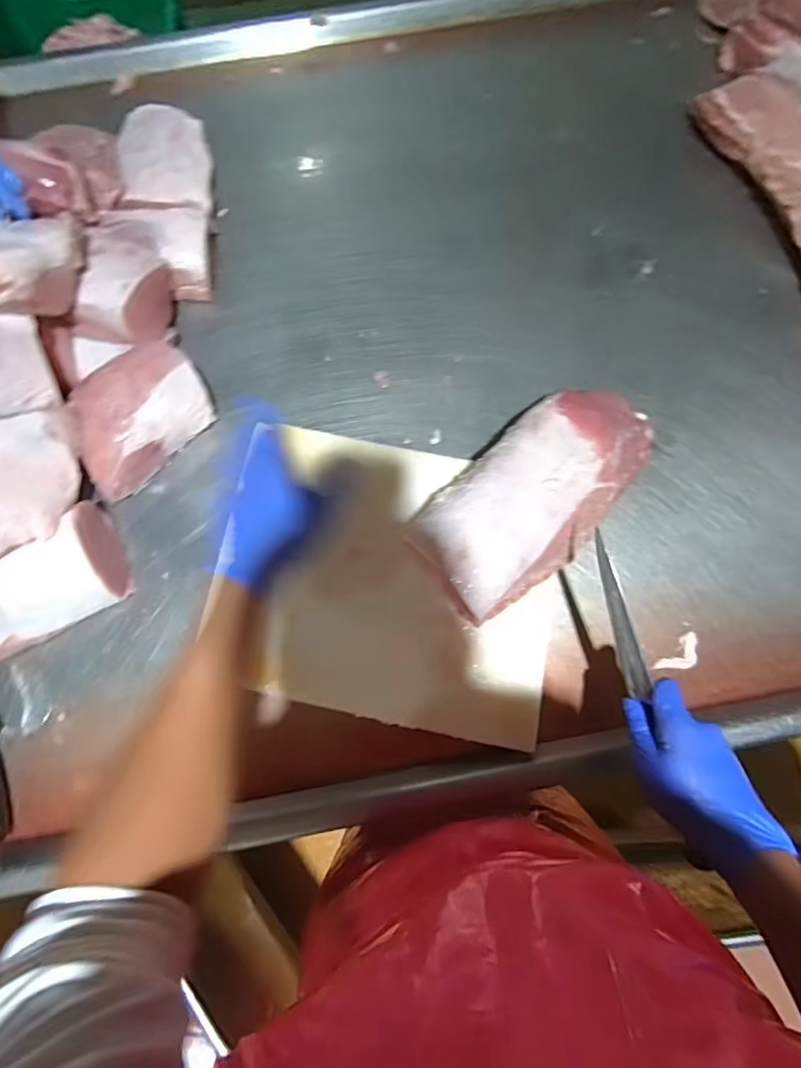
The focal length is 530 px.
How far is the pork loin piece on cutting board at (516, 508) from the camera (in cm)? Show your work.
Edge pixels: (448, 595), (644, 415)
Actual size ≈ 28.3 cm
Apparent size = √((644 - 448)² + (595 - 415)²) = 266 px
Distance from the camera = focal length × actual size / apparent size = 530 × 28.3 / 266 = 56.4 cm
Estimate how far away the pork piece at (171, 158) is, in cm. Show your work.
Edge pixels: (162, 104), (162, 206)
Actual size ≈ 14.2 cm
Apparent size = 206 - 104 = 102 px
Distance from the camera = focal length × actual size / apparent size = 530 × 14.2 / 102 = 73.8 cm
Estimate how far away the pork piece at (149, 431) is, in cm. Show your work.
Edge pixels: (79, 456), (203, 380)
Actual size ≈ 17.5 cm
Apparent size = √((203 - 79)² + (456 - 380)²) = 145 px
Distance from the camera = focal length × actual size / apparent size = 530 × 17.5 / 145 = 64.0 cm
